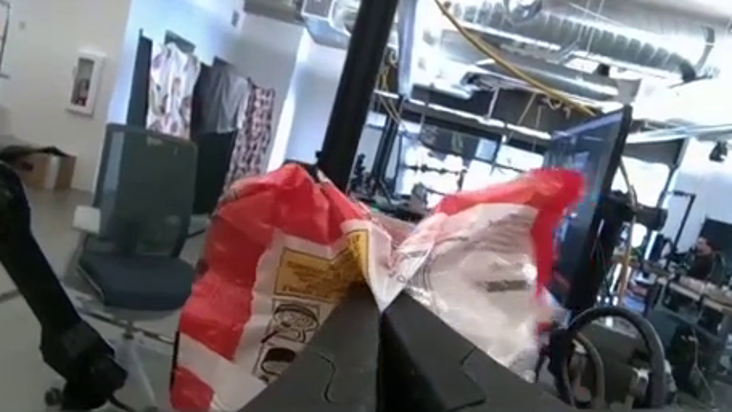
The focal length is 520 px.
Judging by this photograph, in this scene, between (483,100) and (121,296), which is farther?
(483,100)

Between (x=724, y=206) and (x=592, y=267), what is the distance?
5.552 meters

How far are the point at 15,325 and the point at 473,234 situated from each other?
3018 millimetres

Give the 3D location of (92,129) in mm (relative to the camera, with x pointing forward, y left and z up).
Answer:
(5196, 2826, 789)

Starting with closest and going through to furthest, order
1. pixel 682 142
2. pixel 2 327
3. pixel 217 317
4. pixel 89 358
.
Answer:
pixel 217 317, pixel 89 358, pixel 2 327, pixel 682 142

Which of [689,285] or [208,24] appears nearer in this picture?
[689,285]

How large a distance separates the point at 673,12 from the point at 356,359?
17.848 ft

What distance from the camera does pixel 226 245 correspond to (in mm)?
115

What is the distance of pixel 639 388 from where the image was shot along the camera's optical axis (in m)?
0.387

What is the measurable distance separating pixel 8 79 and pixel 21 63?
0.211m

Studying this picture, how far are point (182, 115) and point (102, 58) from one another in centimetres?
113.3

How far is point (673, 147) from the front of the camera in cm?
605.3

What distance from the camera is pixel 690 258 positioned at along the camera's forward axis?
17.900 ft

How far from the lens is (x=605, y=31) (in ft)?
15.056

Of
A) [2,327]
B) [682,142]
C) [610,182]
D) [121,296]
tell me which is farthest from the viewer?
[682,142]

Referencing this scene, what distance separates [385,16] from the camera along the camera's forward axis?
574mm

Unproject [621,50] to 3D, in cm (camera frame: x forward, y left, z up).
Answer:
(473.6, -222.7, 135.7)

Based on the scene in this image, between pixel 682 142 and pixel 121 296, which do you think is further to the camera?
pixel 682 142

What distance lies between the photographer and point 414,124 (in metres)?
5.438

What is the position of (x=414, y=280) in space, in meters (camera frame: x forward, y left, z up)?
(0.110, -0.010, -0.016)

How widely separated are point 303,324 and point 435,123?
5.443m

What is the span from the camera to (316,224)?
0.358 ft

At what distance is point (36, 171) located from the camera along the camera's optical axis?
191.55 inches
